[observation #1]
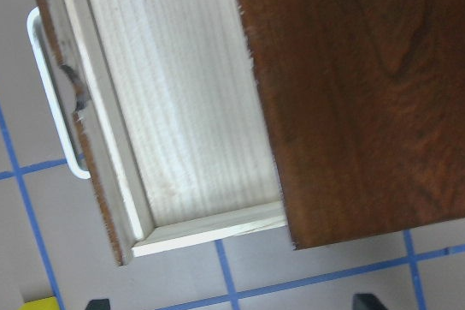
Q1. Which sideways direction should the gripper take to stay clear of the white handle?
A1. right

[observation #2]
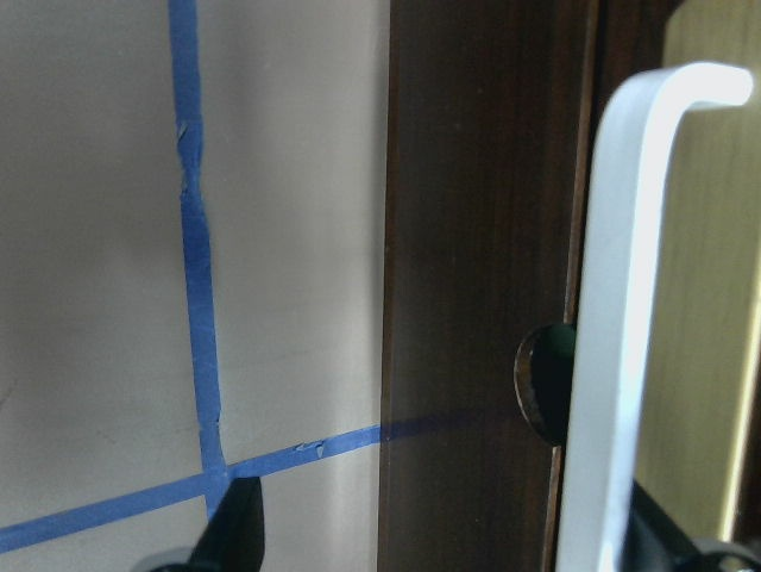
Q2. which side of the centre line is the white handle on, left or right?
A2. right

